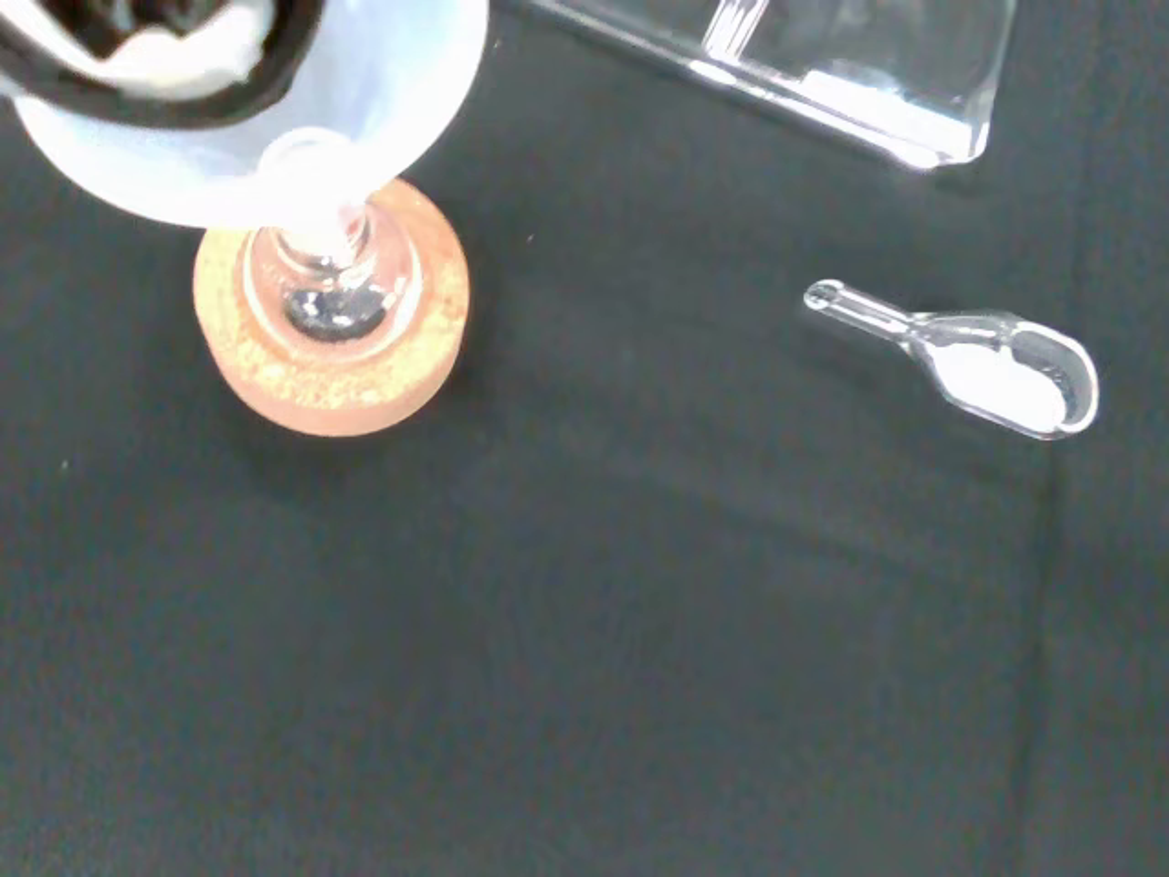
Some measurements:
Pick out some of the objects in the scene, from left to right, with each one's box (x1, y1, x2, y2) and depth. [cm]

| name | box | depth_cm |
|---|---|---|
| clear plastic container | [513, 0, 1016, 170] | 42.9 |
| clear plastic scoop | [804, 280, 1100, 440] | 39.1 |

